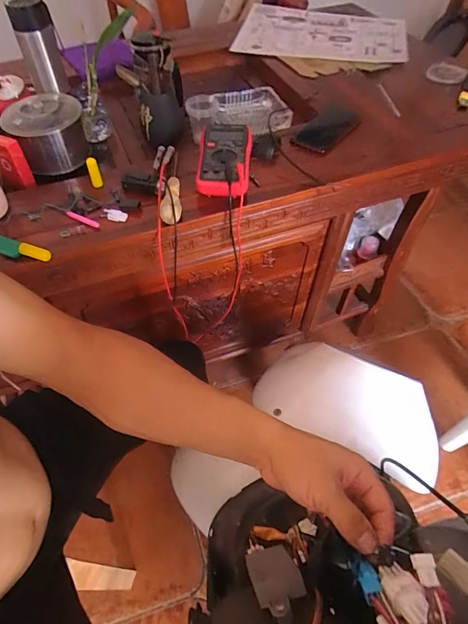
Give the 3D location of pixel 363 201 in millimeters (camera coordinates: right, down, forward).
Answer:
(245, -208, 757)

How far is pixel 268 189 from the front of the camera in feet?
2.227

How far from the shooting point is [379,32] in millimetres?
1060

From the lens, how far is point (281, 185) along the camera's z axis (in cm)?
67.5

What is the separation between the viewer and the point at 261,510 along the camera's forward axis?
1.637 feet

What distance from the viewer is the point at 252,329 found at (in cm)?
107.6

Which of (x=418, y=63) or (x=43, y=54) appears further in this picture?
(x=418, y=63)

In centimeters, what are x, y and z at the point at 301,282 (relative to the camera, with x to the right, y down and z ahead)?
(17.0, -7.2, 99.6)

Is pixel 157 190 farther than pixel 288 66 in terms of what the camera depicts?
No

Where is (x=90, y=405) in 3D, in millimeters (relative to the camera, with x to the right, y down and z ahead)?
(-139, 91, 355)

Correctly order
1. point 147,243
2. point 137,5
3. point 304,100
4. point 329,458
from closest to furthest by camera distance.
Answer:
point 329,458, point 147,243, point 304,100, point 137,5

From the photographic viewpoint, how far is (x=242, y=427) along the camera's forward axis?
33.7 cm

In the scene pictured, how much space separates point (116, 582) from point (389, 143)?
41.33 inches

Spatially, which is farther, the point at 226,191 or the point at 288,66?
the point at 288,66

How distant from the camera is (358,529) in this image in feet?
0.974

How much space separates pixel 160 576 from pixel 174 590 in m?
0.046

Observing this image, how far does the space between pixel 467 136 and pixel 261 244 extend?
1.391 feet

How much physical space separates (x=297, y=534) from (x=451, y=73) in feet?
3.250

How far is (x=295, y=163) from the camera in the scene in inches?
27.75

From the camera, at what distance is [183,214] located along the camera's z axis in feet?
2.065

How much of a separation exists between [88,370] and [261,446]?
0.569 feet

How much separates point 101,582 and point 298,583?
1.672ft

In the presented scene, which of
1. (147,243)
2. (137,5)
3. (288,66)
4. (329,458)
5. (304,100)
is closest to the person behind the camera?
(329,458)
